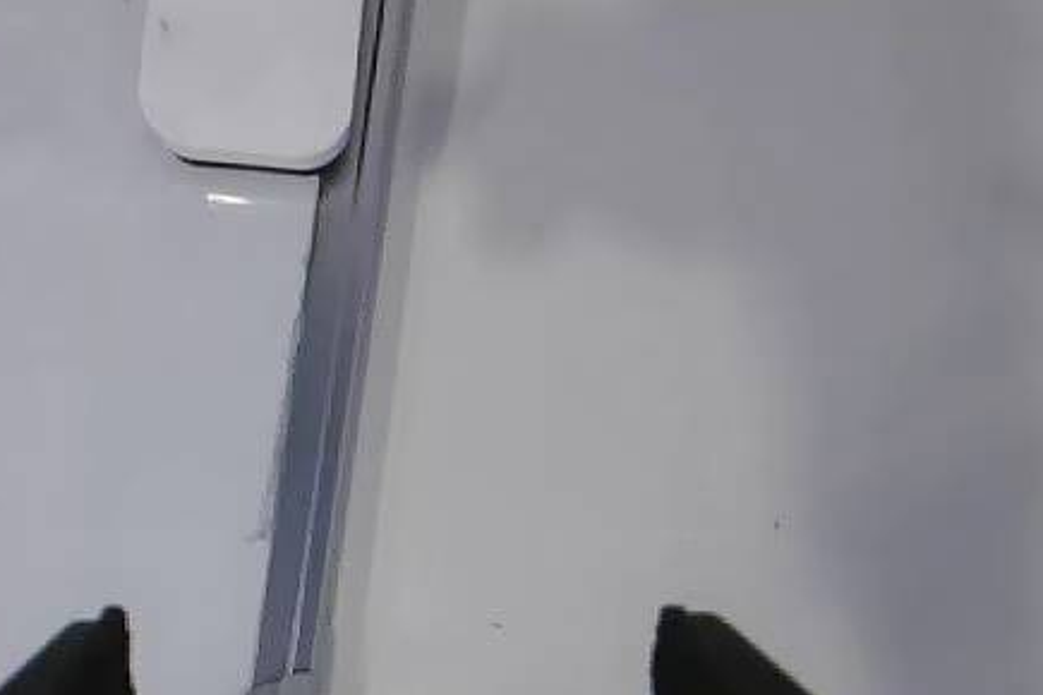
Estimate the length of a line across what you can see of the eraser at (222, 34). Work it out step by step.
True size: about 6.0 cm
Edges: (145, 28), (358, 46)
Apparent size = sqrt((358 - 145)^2 + (46 - 28)^2) = 214 px
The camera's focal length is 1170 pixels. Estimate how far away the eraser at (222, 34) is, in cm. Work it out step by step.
Depth = focal length * true size / apparent size = 1170 * 6.0 / 214 = 32.8 cm
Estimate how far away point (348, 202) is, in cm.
35.5
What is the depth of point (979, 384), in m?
0.36
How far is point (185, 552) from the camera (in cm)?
33.4
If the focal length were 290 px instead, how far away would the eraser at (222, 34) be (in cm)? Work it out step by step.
Depth = focal length * true size / apparent size = 290 * 6.0 / 214 = 8.1 cm
